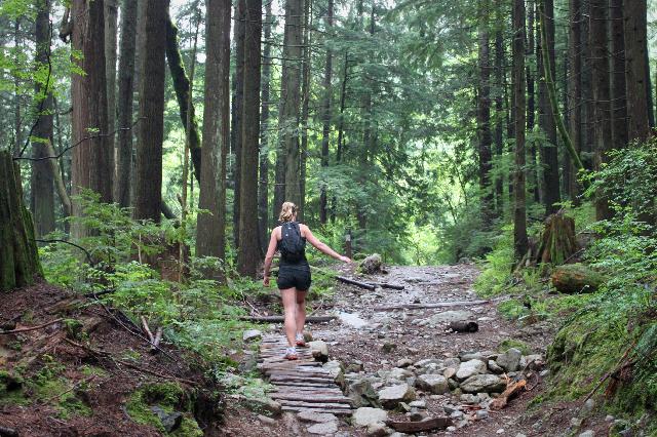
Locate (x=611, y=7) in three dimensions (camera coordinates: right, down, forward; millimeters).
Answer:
(6273, -4679, 13570)

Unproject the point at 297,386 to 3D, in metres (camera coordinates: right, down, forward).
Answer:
(-0.37, 1.98, 7.21)

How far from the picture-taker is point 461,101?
92.5 ft

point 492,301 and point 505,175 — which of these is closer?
point 492,301

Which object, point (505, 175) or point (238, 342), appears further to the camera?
point (505, 175)

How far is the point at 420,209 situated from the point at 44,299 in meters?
28.2

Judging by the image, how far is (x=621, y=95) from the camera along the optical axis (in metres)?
13.7

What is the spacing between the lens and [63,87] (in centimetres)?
1034

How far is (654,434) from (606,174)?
3.37 m

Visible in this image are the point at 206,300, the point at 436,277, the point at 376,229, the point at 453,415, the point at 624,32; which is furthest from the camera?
the point at 376,229

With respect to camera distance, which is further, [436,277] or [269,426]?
[436,277]

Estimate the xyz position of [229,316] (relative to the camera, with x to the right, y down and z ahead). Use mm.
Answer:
(-1455, 1440, 8984)

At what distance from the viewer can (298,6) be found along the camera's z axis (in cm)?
2028

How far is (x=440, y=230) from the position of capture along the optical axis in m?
33.3

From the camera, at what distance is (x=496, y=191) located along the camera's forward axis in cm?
2691

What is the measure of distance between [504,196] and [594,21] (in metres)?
10.5

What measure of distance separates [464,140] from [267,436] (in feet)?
81.1

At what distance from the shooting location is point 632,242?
218 inches

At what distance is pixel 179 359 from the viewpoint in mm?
5254

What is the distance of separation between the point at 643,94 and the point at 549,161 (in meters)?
9.95

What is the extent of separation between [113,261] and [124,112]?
10.5m

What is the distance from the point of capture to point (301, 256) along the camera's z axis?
8.52 meters

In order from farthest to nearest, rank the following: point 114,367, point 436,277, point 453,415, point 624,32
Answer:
1. point 436,277
2. point 624,32
3. point 453,415
4. point 114,367
